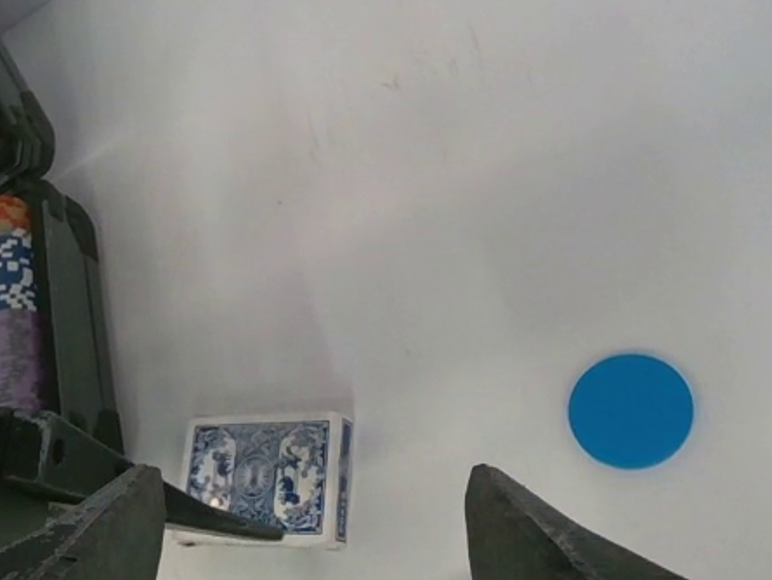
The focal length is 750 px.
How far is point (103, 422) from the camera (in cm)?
42.1
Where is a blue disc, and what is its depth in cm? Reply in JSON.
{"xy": [630, 410], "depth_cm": 31.9}
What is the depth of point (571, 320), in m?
0.34
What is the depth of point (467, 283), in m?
0.37
